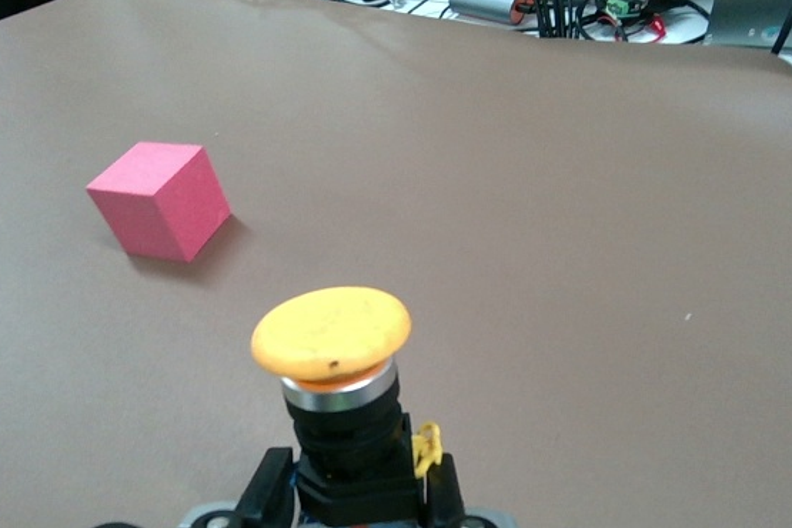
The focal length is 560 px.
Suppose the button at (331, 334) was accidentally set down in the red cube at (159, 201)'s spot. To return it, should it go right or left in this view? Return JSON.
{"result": "right"}
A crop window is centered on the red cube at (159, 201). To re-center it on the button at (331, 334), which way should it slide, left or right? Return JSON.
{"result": "right"}
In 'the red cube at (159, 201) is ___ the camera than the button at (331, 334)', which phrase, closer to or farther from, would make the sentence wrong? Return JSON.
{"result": "closer to"}
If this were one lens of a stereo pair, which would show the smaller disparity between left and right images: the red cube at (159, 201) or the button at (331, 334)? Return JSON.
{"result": "the red cube"}
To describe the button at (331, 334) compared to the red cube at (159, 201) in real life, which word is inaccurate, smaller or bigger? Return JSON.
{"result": "bigger"}
